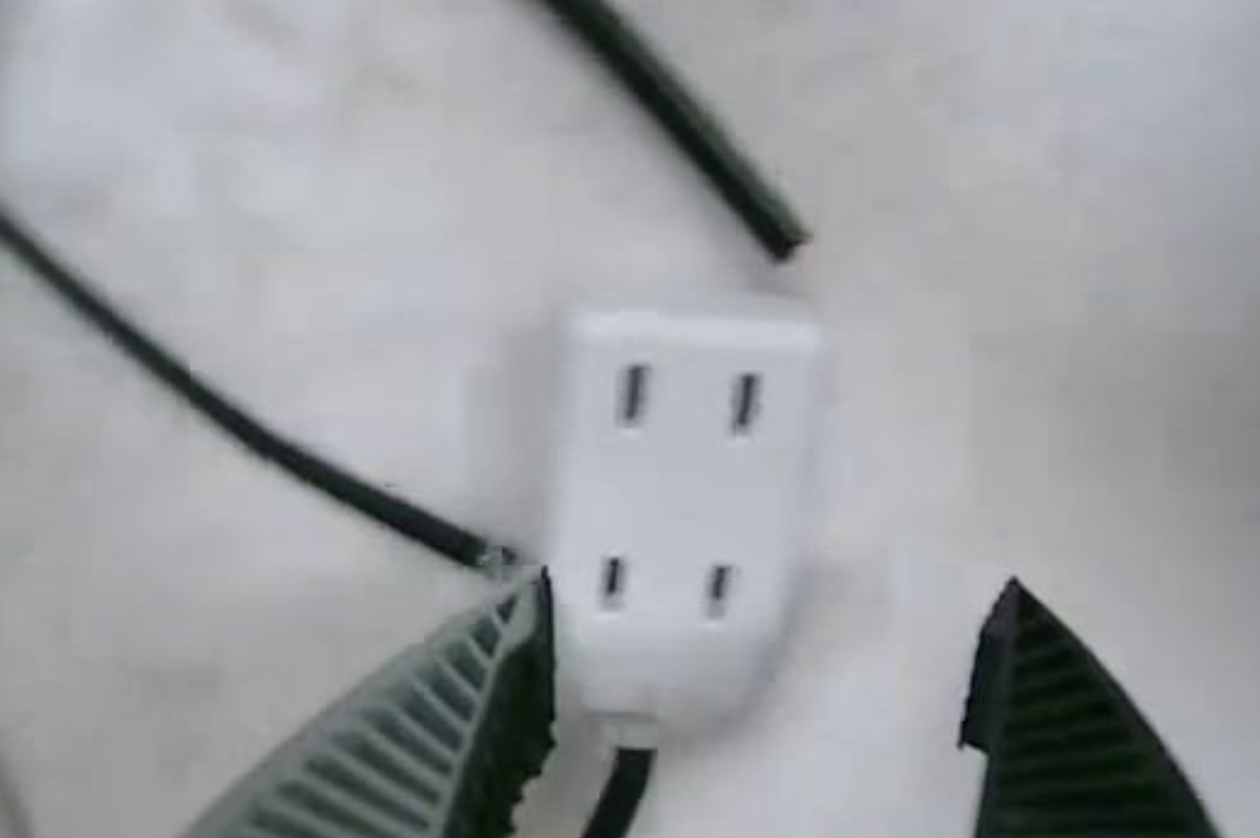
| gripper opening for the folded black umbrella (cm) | not in view |
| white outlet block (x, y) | (681, 532) |
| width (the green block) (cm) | no green block in view |
